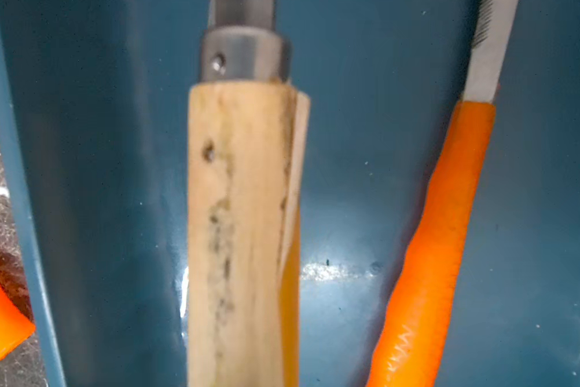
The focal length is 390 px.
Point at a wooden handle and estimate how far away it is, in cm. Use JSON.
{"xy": [246, 121], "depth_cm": 6.5}
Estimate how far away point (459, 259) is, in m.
0.16
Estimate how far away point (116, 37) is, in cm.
16.2
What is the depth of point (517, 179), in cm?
16.7
